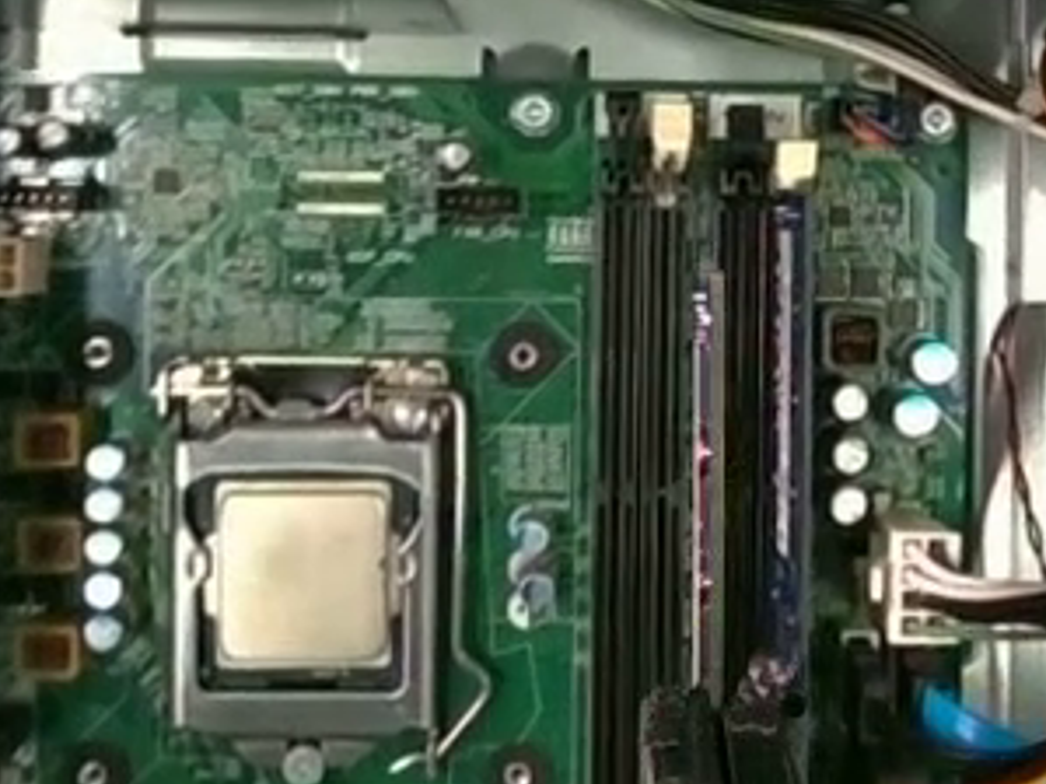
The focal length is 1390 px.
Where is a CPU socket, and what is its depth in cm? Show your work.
Position in the image: (323, 467)
Edges: (311, 362), (311, 740)
Apparent size = 740 - 362 = 378 px
Real size ≈ 6.6 cm
Distance from the camera = focal length * real size / apparent size = 1390 * 6.6 / 378 = 24.3 cm
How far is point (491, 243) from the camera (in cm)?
24.9
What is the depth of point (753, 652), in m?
0.241
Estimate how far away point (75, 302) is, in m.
0.245
